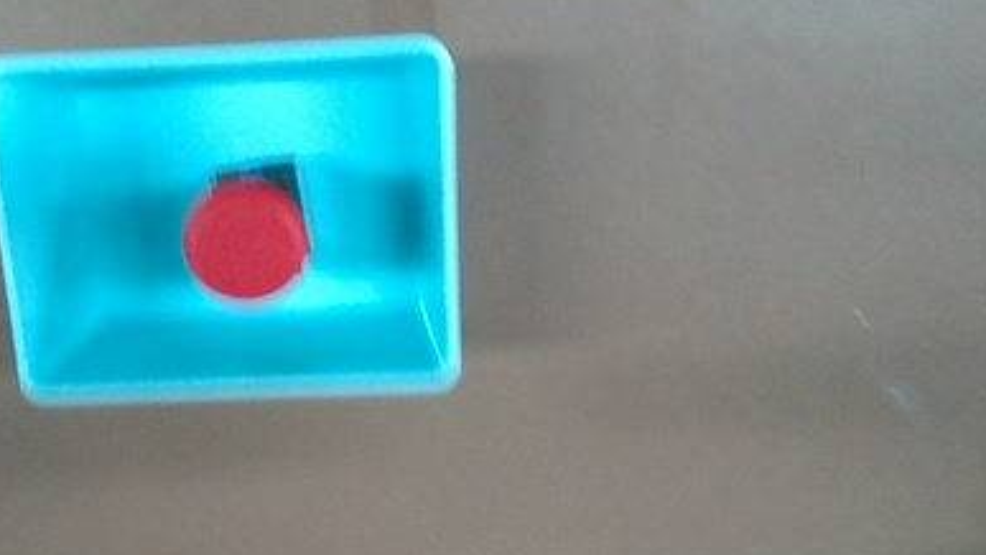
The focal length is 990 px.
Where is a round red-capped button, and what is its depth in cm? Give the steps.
Location: (245, 227)
Edge pixels: (184, 239), (309, 239)
Size in the image = 309 - 184 = 125 px
Real size ≈ 3.8 cm
Distance = focal length · real size / size in the image = 990 · 3.8 / 125 = 30.1 cm
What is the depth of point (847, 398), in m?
0.393
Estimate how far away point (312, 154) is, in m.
0.370
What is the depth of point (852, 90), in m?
0.357
